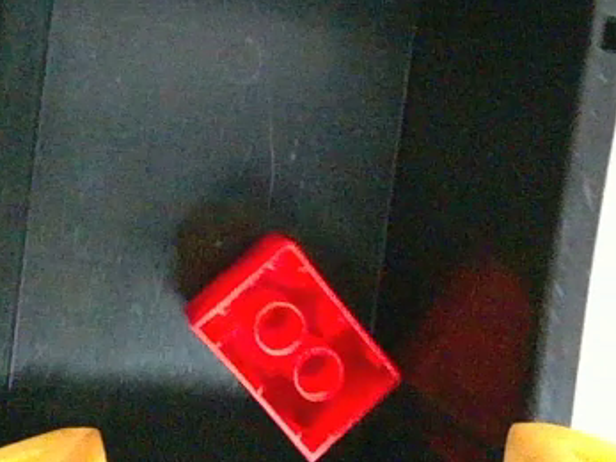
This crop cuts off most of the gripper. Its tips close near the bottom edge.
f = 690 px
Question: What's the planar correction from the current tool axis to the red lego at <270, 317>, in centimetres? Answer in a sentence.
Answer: To center the red lego at <270, 317> on the tool axis, the gripper moves 0.8 cm to the left and 3.0 cm down.

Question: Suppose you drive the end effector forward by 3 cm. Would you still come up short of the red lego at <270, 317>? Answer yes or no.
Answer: Yes

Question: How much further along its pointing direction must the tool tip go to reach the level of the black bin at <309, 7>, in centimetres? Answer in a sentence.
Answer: The approach depth from the fingertips to the black bin at <309, 7> is about 12.4 cm.

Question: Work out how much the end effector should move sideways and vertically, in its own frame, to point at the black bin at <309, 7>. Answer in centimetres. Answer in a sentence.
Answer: The in-plane displacement from the gripper axis to the black bin at <309, 7> amounts to 0.2 cm to the right and 3.7 cm up.

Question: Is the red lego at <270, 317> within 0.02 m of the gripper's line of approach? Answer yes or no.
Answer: No

